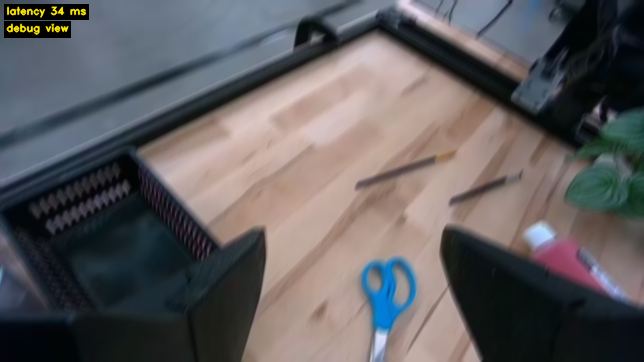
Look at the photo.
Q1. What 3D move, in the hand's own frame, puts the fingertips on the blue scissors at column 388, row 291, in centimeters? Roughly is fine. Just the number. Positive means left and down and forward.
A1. -5, +16, +17

